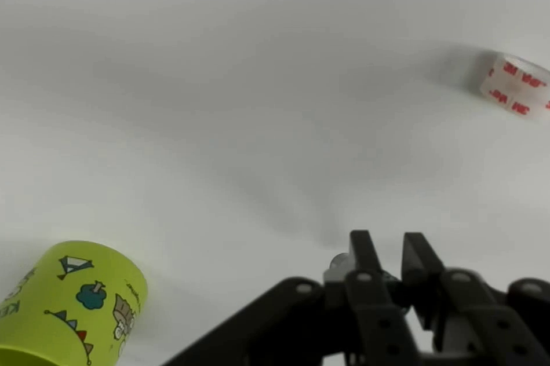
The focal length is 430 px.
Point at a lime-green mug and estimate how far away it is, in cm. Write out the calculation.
Location: (65, 307)
Edge pixels: (1, 303), (116, 361)
Size in pixels = sqrt((116 - 1)^2 + (361 - 303)^2) = 129 px
True size ≈ 8.0 cm
Distance from the camera = focal length * true size / size in pixels = 430 * 8.0 / 129 = 26.7 cm
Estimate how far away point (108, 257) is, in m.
0.317
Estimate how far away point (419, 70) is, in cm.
23.6
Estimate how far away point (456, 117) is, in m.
0.251
